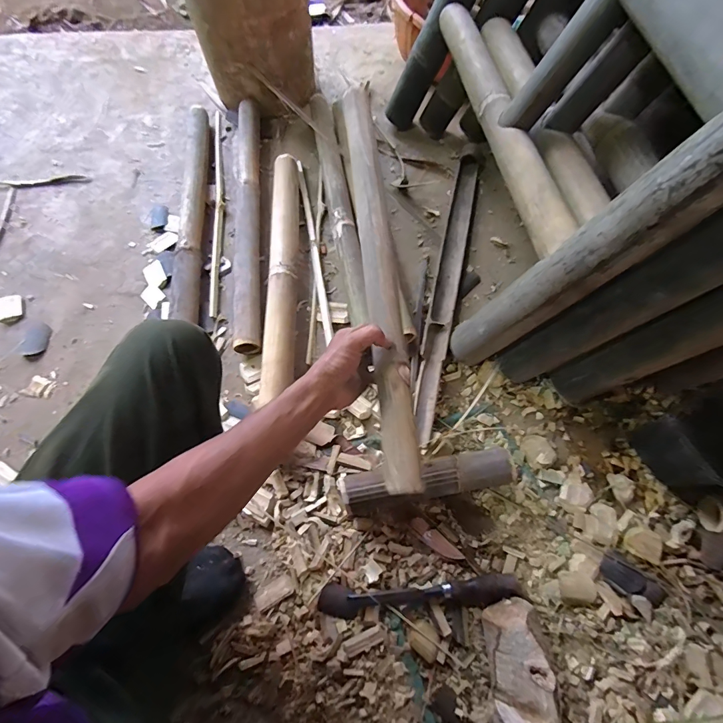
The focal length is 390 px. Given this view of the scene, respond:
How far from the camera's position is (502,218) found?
0.832 meters

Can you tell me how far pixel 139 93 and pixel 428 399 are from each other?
1068 mm

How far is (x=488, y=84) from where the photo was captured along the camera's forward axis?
0.633 metres

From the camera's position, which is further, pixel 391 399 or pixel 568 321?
pixel 568 321

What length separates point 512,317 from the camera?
56.6 cm

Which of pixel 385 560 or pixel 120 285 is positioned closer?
pixel 385 560

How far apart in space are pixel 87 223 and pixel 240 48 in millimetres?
510

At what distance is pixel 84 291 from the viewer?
773 mm

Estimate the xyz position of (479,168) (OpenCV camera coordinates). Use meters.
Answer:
(0.265, -0.434, 0.867)

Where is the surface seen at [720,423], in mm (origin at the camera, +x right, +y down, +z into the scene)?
(560, 97, 603)

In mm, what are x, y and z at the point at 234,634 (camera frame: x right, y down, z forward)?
(-175, 376, 532)

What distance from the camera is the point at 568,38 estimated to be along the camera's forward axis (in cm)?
50.9

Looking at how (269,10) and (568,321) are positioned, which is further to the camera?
(269,10)

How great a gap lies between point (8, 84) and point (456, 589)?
1.560m

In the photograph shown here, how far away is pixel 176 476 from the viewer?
13.80 inches

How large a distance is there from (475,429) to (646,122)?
544 mm

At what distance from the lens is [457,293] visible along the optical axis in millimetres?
734

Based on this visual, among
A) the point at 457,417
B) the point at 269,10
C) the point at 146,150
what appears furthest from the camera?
the point at 146,150

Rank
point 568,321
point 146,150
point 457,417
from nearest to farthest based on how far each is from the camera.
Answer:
point 568,321 → point 457,417 → point 146,150

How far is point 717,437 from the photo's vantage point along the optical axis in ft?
1.899

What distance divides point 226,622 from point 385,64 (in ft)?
4.245

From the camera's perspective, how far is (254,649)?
529mm

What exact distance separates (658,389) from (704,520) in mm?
209
